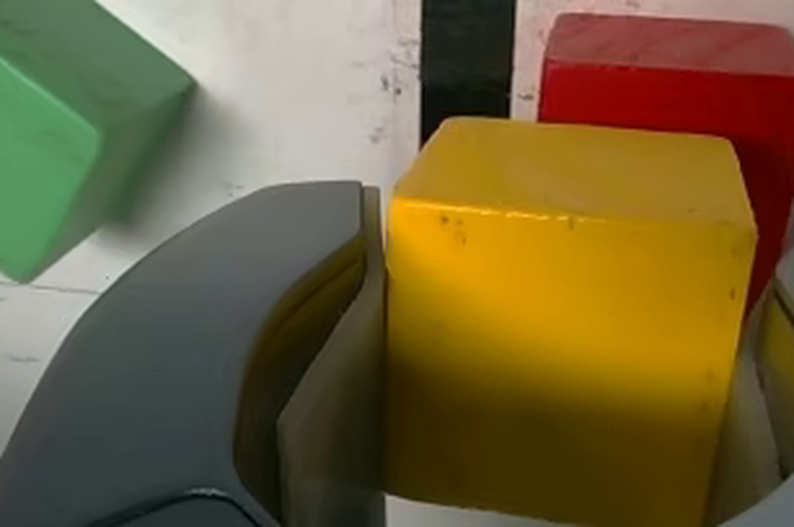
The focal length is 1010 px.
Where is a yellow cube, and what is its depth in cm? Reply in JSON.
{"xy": [567, 262], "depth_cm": 10.1}
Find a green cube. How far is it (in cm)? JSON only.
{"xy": [21, 114], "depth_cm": 17.5}
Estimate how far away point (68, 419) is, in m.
0.09
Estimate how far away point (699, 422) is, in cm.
10.3
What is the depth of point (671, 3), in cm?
17.9
